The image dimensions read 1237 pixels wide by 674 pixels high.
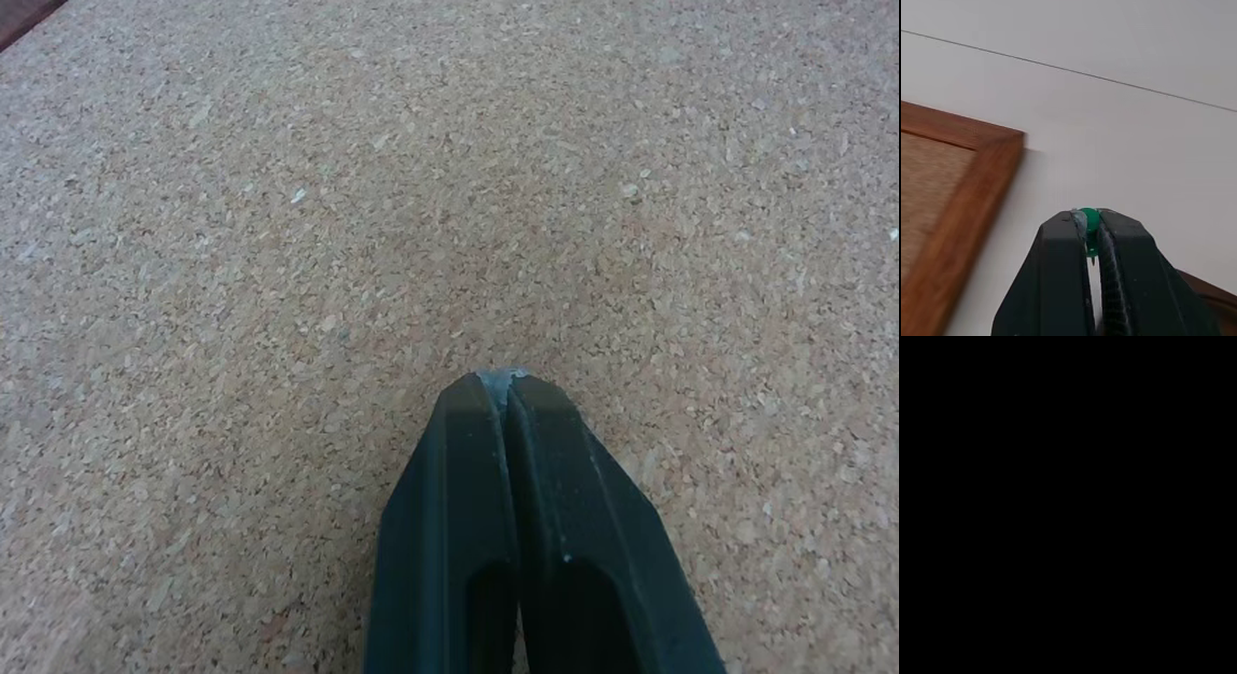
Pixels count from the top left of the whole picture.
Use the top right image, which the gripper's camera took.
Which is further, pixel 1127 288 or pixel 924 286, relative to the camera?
pixel 924 286

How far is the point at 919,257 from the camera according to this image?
0.155 meters

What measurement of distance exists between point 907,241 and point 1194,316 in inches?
4.97

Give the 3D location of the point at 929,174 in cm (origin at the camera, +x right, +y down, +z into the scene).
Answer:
(-6.2, 0.3, 18.5)

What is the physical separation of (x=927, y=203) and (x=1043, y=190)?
0.178 feet

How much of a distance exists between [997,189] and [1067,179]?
40mm

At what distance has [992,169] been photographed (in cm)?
18.7

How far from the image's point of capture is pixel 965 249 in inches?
6.26

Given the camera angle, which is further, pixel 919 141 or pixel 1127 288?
pixel 919 141

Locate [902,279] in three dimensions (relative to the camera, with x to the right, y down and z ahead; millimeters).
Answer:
(-61, 41, 151)

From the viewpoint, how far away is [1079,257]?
0.076 m

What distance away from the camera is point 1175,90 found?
271mm

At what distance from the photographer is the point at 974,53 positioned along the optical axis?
0.268 meters

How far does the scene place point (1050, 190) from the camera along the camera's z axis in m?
0.201

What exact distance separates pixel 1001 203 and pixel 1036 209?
0.016 meters

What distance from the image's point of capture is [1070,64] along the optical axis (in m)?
0.275

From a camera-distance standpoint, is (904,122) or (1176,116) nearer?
(904,122)

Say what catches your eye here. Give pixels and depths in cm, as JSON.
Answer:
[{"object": "green pushpin", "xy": [1087, 216], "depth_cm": 9.8}]
